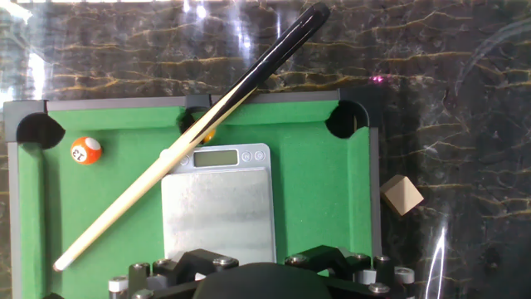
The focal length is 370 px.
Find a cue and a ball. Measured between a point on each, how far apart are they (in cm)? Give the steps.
Cue: pixel (310, 21), depth ≈ 32.8 cm
Ball: pixel (85, 149), depth ≈ 34.4 cm
Gap across the image ≈ 23.3 cm
Depth gap = 34.4 - 32.8 = 1.6 cm
Total distance = √(gap across the image² + depth gap²) = √(23.3² + 1.6²) = 23.4 cm
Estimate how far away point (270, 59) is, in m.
0.33
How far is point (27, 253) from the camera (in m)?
0.35
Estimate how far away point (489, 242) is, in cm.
42.1
